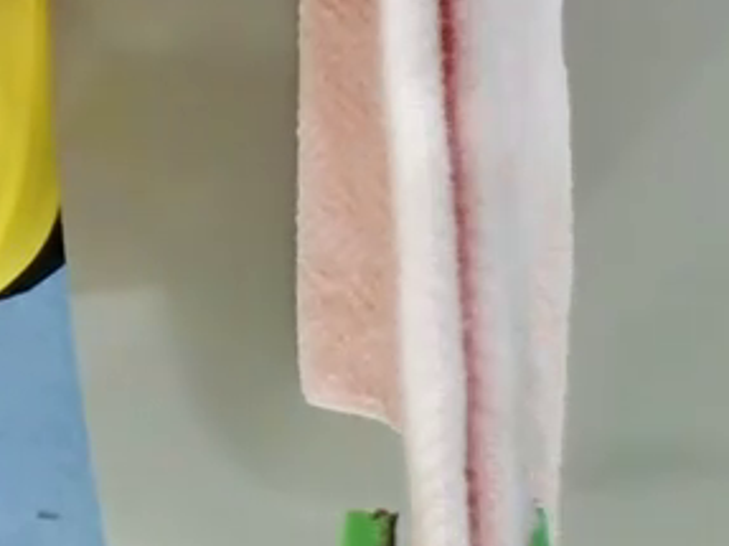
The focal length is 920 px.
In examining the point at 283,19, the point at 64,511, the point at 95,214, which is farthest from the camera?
the point at 64,511

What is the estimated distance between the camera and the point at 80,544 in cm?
164.6

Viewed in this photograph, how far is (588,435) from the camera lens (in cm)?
50.7

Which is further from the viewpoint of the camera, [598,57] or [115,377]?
[115,377]

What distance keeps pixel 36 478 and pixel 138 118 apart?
1297 millimetres

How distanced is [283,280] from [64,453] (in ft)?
4.05

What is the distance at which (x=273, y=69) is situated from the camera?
0.52 meters

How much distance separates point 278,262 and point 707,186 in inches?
9.68

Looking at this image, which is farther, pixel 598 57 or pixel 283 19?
pixel 283 19

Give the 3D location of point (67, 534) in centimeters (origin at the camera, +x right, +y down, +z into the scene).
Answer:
(-57.4, 49.0, 165.1)

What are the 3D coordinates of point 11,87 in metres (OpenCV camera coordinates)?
(-0.218, -0.115, 0.534)

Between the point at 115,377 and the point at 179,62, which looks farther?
the point at 115,377

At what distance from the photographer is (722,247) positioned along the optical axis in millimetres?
473

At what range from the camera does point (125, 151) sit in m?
0.55

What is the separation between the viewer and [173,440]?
0.57 meters

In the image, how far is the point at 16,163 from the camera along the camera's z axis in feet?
1.82

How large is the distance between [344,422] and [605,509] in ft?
0.53

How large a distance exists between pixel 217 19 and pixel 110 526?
1.112 feet

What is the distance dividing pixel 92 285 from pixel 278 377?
134 mm

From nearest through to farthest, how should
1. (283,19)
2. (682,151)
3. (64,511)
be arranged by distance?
(682,151) < (283,19) < (64,511)

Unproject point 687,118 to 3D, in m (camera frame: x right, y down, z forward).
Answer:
(0.171, -0.084, 0.467)

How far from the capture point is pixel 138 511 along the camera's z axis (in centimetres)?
58.9

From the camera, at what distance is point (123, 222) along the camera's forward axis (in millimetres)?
555
